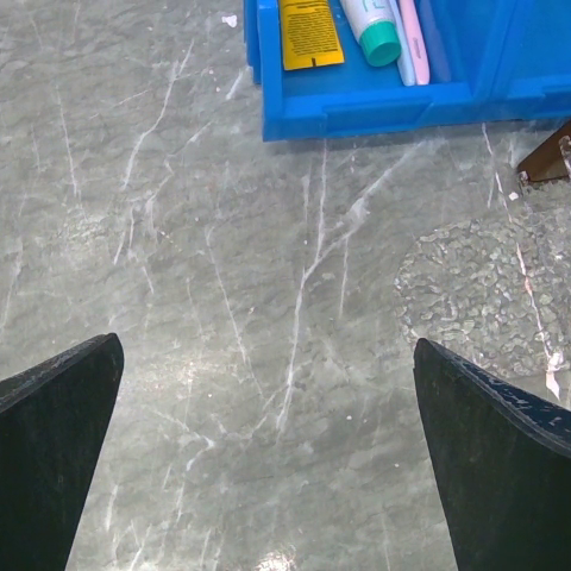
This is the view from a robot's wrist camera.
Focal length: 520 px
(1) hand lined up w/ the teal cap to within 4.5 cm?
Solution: No.
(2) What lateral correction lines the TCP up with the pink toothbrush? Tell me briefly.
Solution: Roughly 10.1 cm right for the pink toothbrush.
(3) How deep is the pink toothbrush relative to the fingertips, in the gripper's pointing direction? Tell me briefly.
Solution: Close to 31.3 cm.
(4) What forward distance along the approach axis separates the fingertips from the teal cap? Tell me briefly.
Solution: Still 29.6 cm.
